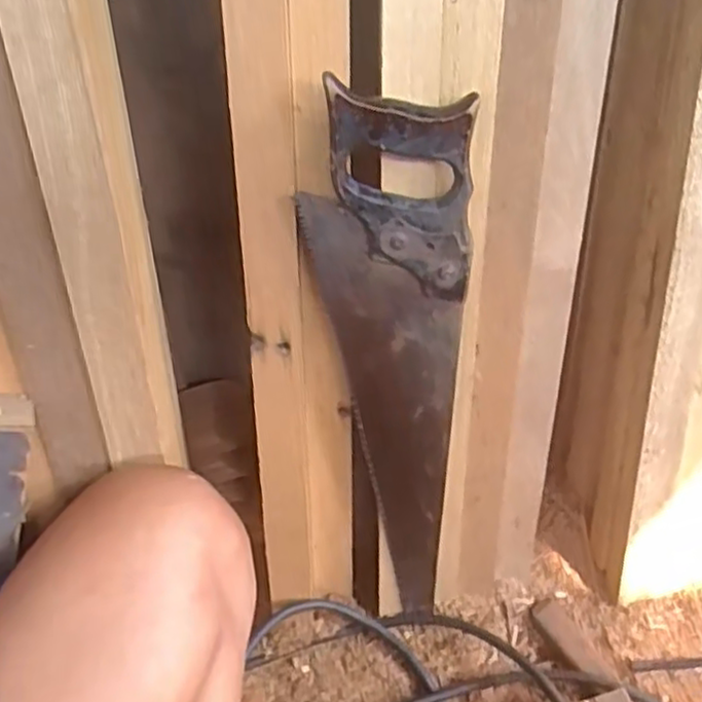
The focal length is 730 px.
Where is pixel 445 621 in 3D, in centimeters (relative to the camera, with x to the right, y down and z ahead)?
(8.7, 24.5, 66.9)

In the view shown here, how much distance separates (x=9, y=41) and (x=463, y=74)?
0.818 ft

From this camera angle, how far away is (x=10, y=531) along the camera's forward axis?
1.580ft

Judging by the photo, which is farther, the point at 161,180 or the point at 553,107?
the point at 161,180

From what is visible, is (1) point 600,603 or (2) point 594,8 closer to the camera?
(2) point 594,8

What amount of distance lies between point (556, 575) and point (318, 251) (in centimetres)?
43.3

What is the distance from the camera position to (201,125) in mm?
671

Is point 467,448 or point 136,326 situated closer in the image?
point 136,326

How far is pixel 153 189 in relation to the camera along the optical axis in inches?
28.94

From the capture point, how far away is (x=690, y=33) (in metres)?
0.511

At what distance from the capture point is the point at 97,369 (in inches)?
18.30

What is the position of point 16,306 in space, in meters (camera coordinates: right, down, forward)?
(-0.194, -0.026, 0.436)

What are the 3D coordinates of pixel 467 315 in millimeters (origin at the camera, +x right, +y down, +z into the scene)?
(83, -26, 509)

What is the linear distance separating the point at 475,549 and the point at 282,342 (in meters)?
0.282

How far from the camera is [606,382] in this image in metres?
0.692

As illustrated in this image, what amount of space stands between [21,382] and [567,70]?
1.308 ft

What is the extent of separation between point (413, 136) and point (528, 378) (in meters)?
0.236

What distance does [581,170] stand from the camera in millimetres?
481

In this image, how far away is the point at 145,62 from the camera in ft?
2.141

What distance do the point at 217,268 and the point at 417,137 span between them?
37.3 cm

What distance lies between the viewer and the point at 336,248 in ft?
1.583

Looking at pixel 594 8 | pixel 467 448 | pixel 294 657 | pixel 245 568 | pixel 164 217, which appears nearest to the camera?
pixel 594 8

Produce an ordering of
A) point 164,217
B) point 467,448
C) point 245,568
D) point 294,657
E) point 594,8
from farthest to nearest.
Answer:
point 164,217
point 294,657
point 467,448
point 245,568
point 594,8
